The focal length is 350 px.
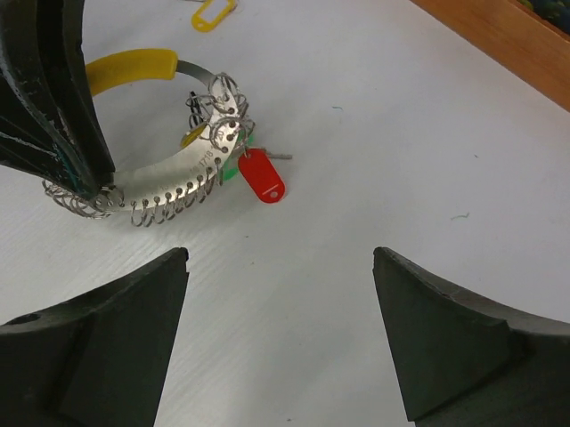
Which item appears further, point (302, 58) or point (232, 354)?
point (302, 58)

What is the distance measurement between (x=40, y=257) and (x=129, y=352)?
20.9 cm

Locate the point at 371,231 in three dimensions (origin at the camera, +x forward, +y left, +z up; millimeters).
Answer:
(270, -68, -13)

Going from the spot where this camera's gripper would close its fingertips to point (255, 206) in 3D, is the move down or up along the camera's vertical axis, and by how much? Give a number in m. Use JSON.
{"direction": "up", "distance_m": 0.023}

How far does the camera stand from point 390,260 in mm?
126

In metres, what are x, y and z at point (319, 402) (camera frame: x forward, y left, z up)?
(0.234, -0.023, -0.128)

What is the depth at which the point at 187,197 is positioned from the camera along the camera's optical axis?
22.2cm

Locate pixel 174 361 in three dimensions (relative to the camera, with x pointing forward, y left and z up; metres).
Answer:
(0.236, 0.076, -0.101)

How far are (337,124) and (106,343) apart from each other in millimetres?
256

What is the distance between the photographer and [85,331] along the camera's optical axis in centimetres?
7.2

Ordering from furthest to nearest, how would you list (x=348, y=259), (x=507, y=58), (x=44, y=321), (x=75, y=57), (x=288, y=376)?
1. (x=507, y=58)
2. (x=348, y=259)
3. (x=288, y=376)
4. (x=75, y=57)
5. (x=44, y=321)

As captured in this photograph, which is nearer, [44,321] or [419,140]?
[44,321]

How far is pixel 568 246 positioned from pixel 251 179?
25.9 cm

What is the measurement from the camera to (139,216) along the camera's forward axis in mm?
260

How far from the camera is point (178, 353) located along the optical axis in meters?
0.237

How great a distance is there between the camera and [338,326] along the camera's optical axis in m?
0.249

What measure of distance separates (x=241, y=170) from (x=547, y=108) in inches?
11.18

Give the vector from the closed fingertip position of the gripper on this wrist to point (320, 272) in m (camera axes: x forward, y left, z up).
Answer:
(0.110, -0.028, -0.026)

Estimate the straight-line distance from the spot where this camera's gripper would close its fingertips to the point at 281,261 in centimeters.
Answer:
11.2

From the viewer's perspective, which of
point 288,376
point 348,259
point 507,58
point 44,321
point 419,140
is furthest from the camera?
point 507,58

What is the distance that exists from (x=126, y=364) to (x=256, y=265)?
0.169m

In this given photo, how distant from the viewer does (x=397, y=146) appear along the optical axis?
0.293m

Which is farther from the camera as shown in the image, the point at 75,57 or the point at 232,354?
the point at 232,354

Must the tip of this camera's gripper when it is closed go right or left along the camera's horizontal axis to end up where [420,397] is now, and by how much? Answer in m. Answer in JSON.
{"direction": "right", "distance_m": 0.041}

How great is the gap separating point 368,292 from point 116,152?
22.4 cm

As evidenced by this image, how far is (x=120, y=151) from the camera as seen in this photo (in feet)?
0.907

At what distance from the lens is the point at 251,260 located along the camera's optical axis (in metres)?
0.259
